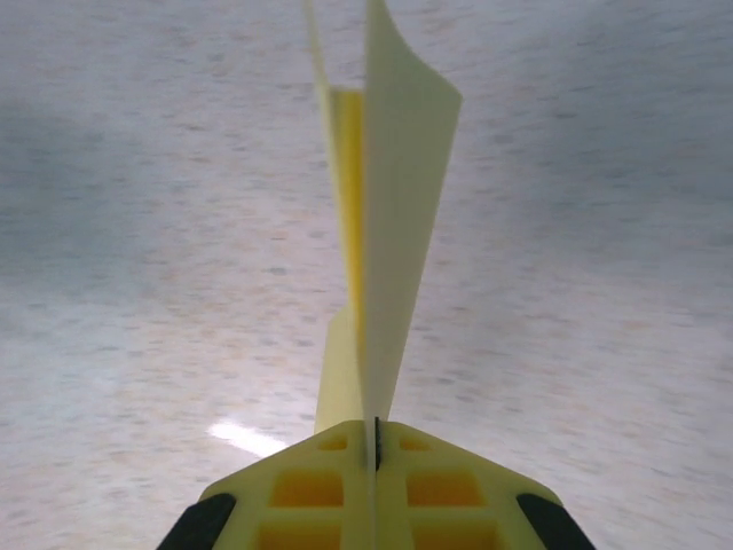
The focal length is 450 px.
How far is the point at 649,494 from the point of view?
189 millimetres

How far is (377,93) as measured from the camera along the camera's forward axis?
0.679 ft

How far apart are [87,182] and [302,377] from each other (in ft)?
0.55

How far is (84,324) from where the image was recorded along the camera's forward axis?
0.835ft

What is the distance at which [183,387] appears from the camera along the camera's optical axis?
0.24 metres

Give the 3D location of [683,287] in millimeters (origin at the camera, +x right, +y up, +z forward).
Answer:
(132, -3, 186)

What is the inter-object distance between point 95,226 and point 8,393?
11.7cm

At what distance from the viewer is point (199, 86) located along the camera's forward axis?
0.24 m

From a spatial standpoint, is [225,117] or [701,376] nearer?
[701,376]

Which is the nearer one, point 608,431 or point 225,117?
point 608,431

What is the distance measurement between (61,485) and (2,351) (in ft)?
0.29

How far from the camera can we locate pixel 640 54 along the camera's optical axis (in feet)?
0.62

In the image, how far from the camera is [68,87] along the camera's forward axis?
0.26 m

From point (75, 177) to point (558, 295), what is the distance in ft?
0.88

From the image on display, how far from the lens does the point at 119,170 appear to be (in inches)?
9.80

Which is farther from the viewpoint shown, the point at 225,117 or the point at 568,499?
the point at 225,117

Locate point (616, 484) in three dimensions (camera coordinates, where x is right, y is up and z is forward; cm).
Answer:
(10.7, -8.8, 19.1)
